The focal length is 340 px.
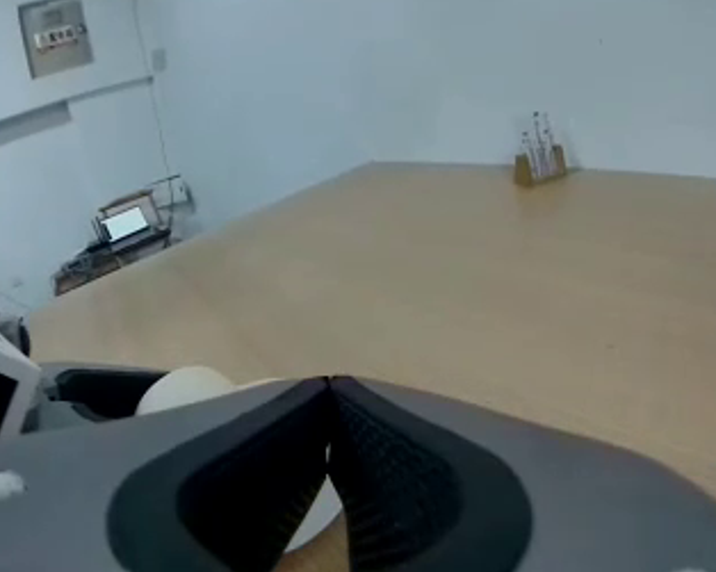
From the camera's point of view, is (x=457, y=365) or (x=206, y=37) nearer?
(x=457, y=365)

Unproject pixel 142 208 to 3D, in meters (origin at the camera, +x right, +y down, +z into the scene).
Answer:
(-1.367, -0.449, 1.915)

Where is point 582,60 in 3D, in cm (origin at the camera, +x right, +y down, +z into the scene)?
(41.8, -38.6, 48.0)

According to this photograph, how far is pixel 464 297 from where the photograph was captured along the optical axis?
37.5 cm

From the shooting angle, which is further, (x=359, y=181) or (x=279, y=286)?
(x=359, y=181)

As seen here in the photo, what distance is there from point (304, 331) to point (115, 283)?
1.508 ft

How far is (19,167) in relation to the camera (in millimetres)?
1523

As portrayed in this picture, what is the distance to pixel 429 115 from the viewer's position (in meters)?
0.770

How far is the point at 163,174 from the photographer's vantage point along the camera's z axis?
2.168m

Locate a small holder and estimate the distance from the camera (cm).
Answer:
(537,165), 56.5 cm

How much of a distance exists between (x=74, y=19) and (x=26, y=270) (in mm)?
1694

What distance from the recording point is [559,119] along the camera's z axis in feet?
1.884

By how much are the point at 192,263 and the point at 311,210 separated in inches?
10.55

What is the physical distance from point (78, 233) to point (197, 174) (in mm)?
935

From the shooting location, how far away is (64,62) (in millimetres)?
1436

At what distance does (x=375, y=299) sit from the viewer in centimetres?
40.8

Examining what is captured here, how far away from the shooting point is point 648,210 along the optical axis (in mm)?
414

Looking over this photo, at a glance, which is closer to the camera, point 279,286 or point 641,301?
point 641,301
